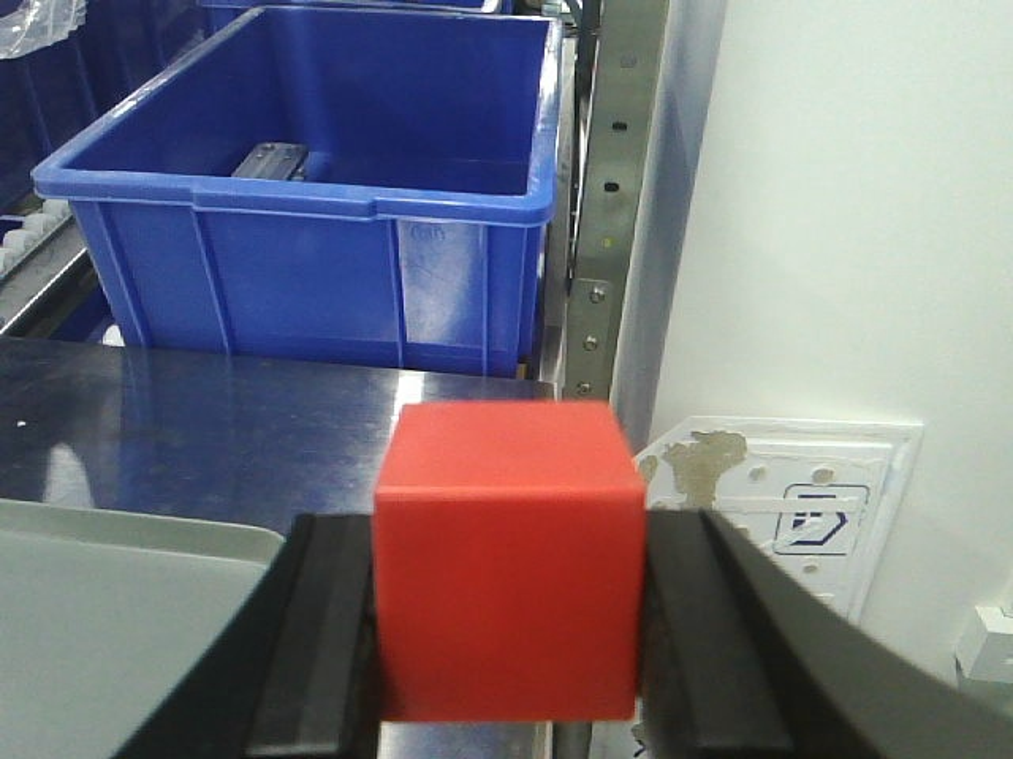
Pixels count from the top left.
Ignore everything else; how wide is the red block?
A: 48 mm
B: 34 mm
B
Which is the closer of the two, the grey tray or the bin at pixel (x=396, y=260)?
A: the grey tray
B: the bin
A
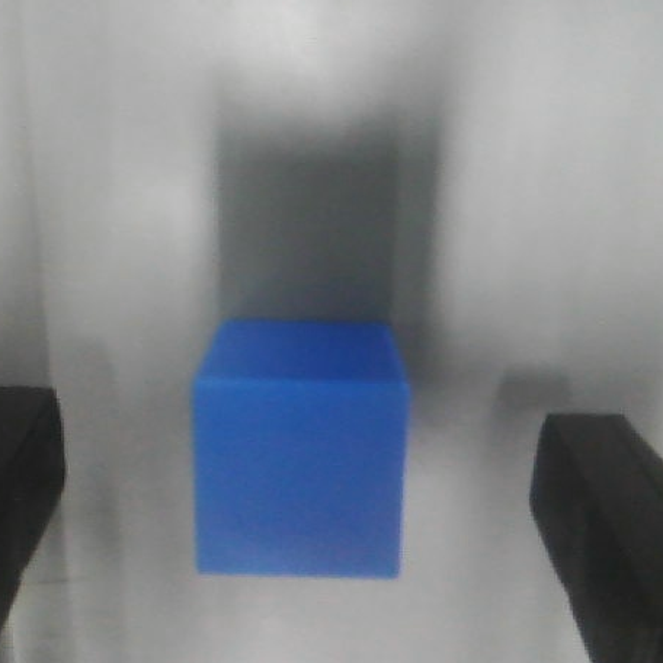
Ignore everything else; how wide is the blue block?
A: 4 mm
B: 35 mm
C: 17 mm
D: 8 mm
B
